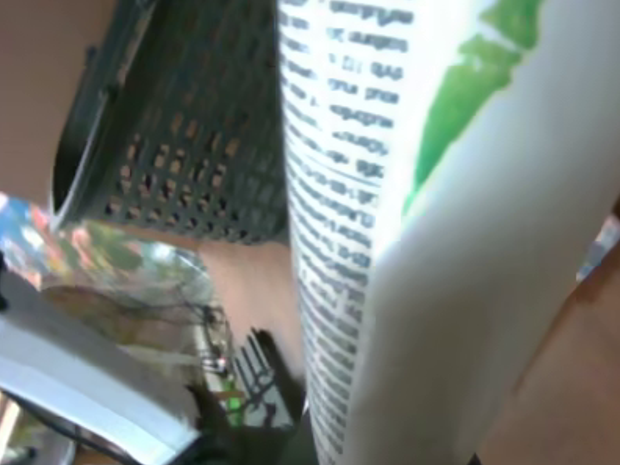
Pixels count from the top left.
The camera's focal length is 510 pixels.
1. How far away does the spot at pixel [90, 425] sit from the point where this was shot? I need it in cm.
~40.8 cm.
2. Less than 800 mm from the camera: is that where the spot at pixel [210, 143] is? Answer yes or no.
Yes.
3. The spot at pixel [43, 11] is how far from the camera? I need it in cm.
~80.5 cm.
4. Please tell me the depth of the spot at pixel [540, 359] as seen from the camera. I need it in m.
~0.362 m.
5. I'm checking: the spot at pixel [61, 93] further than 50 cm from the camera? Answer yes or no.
Yes.
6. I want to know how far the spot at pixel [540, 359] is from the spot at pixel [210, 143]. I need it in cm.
~41.8 cm.
